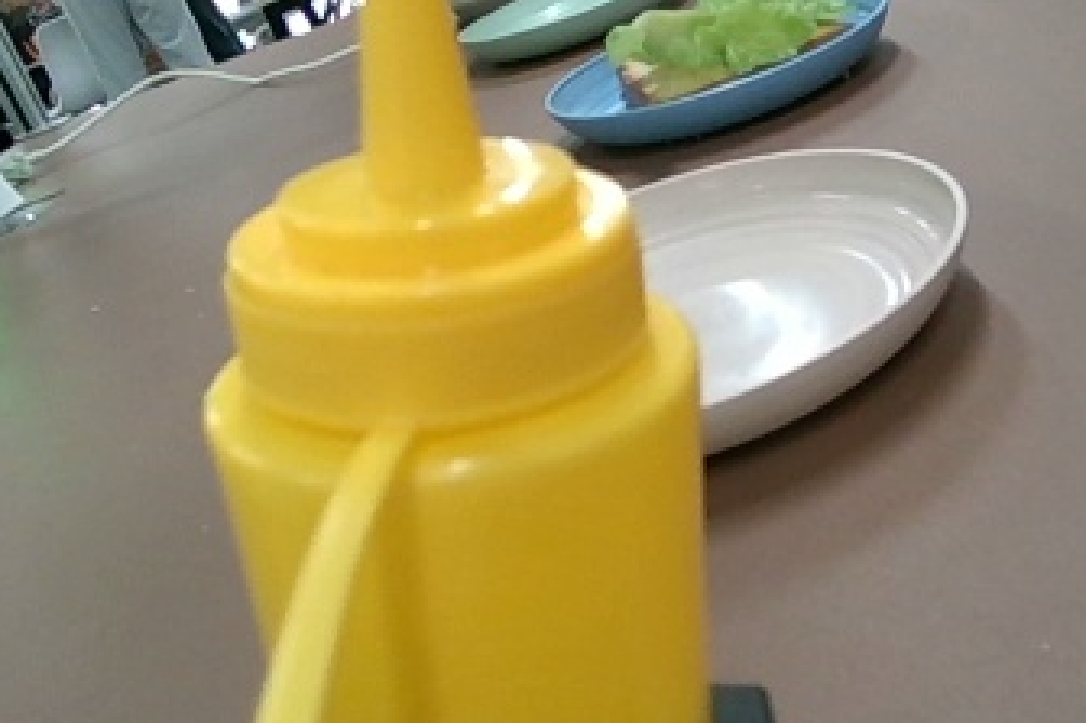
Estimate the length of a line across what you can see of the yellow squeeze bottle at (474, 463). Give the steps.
True size ≈ 4.1 cm
Opposite edges: (223, 472), (699, 455)
Size in the image = √((699 − 223)² + (472 − 455)²) = 476 px
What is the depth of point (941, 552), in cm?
28.5
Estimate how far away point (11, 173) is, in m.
1.34
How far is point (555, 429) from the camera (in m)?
0.10
